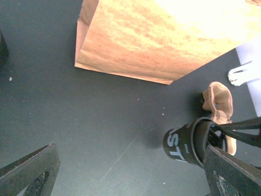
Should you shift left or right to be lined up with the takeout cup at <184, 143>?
Right
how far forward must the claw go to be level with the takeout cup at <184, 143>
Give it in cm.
Approximately 14.4cm
